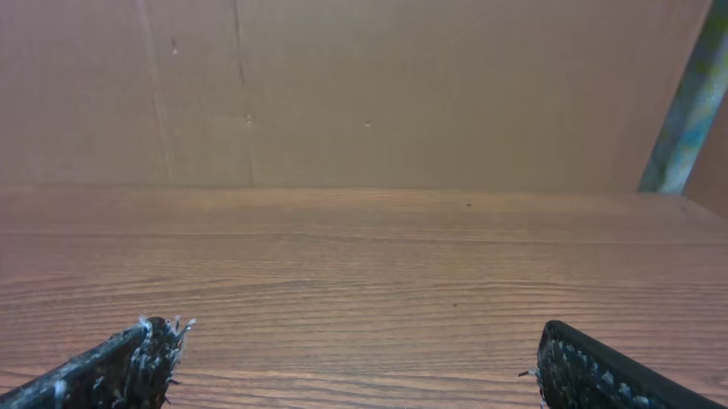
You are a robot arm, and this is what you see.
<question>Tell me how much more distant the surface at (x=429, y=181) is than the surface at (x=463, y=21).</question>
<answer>Something like 4.0 in.</answer>
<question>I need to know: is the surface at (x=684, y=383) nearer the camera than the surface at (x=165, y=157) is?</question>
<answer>yes</answer>
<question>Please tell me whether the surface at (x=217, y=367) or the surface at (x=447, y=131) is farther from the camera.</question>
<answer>I'd go with the surface at (x=447, y=131).</answer>
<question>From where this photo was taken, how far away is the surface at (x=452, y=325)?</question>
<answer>13.8 in from the camera.</answer>
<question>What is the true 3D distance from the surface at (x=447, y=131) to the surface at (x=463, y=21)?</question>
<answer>About 6.4 in, straight-line.</answer>
